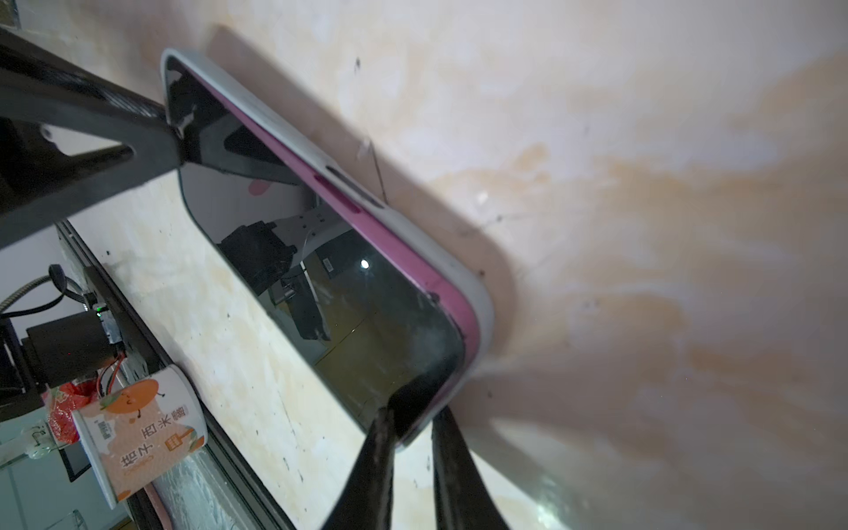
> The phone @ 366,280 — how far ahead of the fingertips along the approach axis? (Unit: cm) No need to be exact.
1 cm
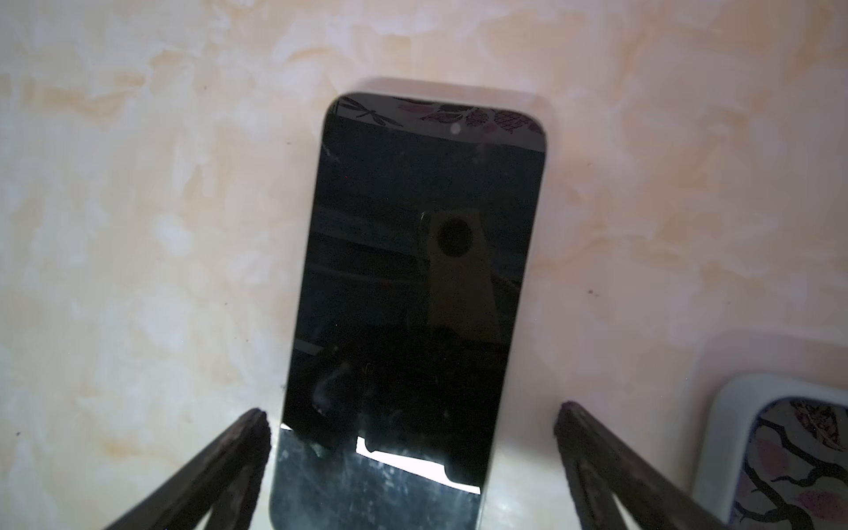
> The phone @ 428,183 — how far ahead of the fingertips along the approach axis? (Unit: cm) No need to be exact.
3 cm
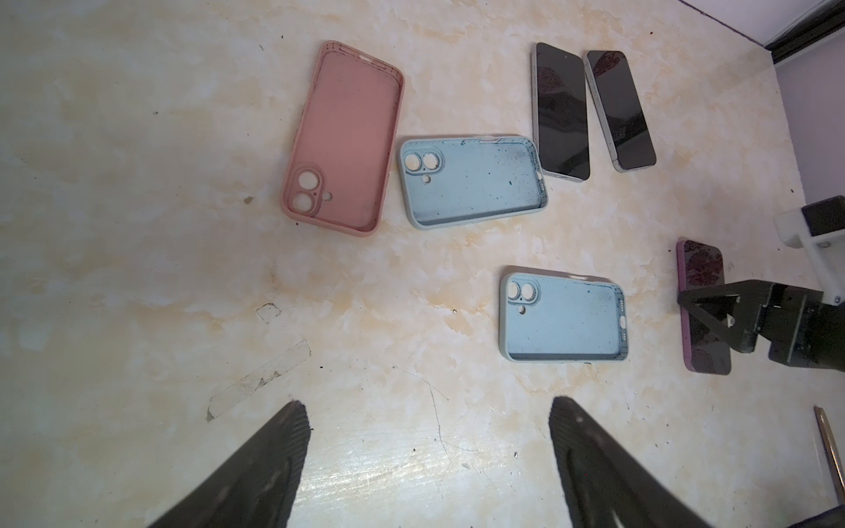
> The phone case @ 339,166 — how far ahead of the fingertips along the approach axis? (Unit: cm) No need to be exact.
18 cm
